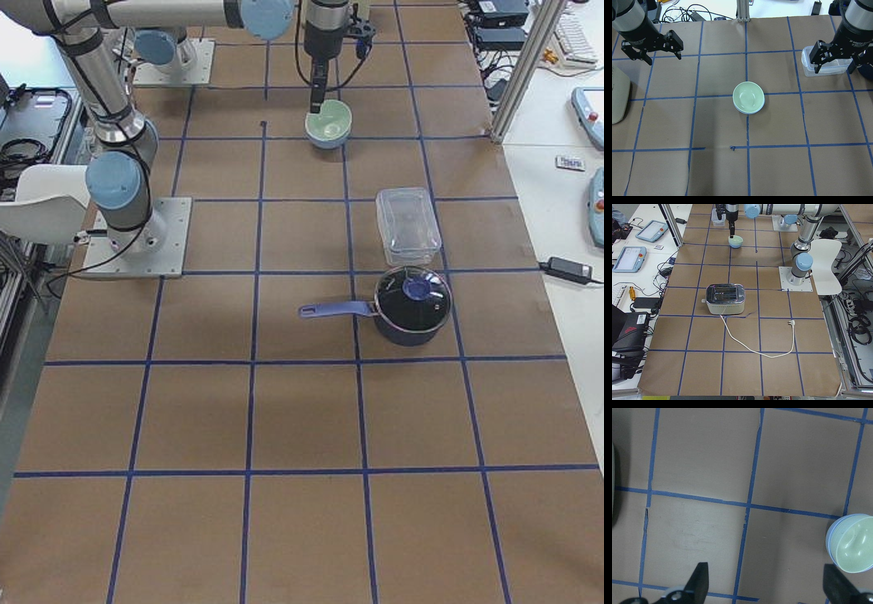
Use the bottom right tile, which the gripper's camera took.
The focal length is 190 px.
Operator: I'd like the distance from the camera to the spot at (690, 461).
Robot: 45.6 centimetres
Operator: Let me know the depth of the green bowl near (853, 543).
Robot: 46.1 centimetres
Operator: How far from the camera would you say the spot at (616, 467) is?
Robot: 45.4 centimetres
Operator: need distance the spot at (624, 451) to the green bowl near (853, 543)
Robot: 59.5 centimetres
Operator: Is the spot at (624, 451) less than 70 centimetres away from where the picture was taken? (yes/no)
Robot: yes
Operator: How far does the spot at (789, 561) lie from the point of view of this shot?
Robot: 48.5 centimetres
